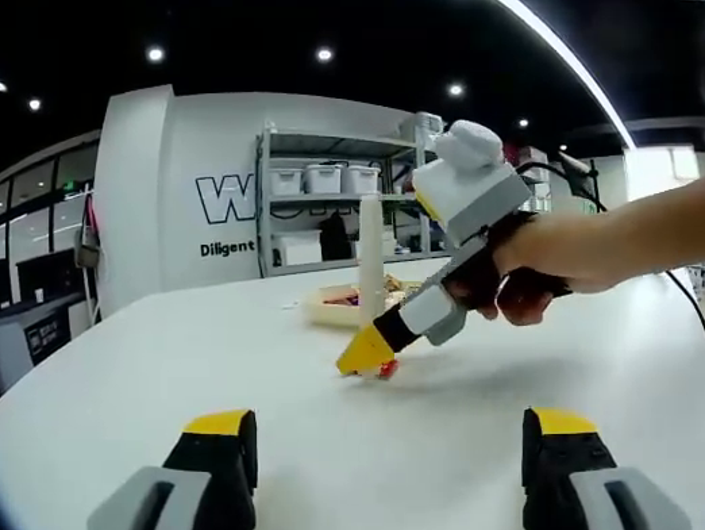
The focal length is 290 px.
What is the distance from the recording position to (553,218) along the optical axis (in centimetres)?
15.7

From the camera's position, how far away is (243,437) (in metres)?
0.084

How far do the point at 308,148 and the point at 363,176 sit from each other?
64.1cm

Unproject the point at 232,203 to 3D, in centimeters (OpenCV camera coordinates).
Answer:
(-115.5, -59.5, 252.5)

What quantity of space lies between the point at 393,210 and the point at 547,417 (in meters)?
3.110

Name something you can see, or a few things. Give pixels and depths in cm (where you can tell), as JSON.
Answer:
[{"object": "red candy", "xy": [385, 368]}, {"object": "container", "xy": [323, 310], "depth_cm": 36.7}]

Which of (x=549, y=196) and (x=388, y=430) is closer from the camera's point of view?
(x=388, y=430)

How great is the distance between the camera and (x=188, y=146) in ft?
7.423

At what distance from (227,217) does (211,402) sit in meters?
2.622

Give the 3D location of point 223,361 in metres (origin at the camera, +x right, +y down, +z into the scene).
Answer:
(-0.141, 0.099, 0.269)

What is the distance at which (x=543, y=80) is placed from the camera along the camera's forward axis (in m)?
2.473

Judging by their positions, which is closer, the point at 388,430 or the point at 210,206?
the point at 388,430

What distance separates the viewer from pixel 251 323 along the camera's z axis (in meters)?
0.415

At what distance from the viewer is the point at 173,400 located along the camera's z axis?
0.605 feet

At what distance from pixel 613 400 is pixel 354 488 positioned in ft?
0.586

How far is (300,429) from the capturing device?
15.5 centimetres

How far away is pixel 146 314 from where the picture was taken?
1.735ft

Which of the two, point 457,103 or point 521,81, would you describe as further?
point 457,103
